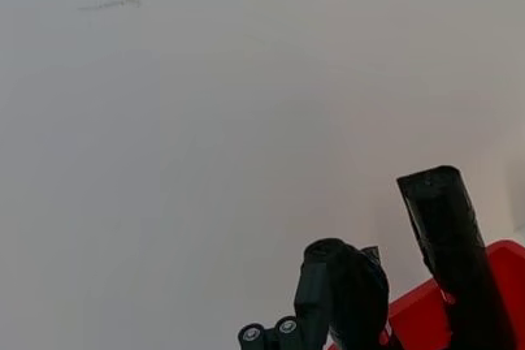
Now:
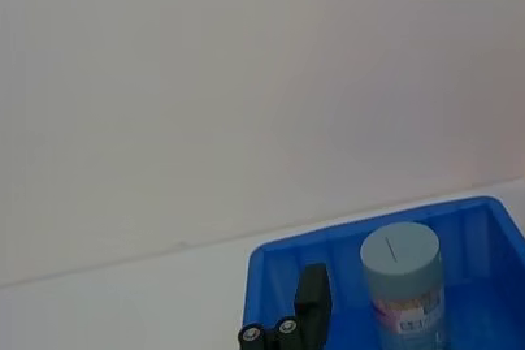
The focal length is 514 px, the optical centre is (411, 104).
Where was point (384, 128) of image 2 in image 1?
[178, 345]
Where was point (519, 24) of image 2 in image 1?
[291, 193]
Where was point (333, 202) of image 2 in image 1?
out of view
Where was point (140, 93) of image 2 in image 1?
out of view
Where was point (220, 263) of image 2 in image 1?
out of view
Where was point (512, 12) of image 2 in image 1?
[280, 185]
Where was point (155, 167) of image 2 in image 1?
out of view
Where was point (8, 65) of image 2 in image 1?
out of view
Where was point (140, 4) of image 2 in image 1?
out of view
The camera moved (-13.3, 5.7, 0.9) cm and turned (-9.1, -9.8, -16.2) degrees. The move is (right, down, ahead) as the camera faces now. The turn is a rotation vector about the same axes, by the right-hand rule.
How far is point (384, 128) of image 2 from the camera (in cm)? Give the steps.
Match in image 1: (178, 345)
Lens distortion: small
Without the rotation = (178, 345) rotated by (9.1, 9.8, 16.2) degrees = (245, 187)
Shift in x = 245 - 384 = -139 px
Pixels from centre = 245 - 411 = -166 px
Depth = (focal length · move right - pixels from centre · move ahead) / shift = (514 · (-13.3) - (-166) · 0.9) / (-139) = (-6836.2 - (-149.4)) / (-139) = -6686.8 / (-139) = 48.1 cm
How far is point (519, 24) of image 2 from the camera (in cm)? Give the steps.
Match in image 1: (291, 193)
Lens distortion: small
Without the rotation = (291, 193) rotated by (9.1, 9.8, 16.2) degrees = (373, 87)
Shift in x = 373 - 519 = -146 px
Pixels from centre = 373 - 411 = -38 px
Depth = (focal length · move right - pixels from centre · move ahead) / shift = (514 · (-13.3) - (-38) · 0.9) / (-146) = (-6836.2 - (-34.2)) / (-146) = -6802 / (-146) = 46.6 cm
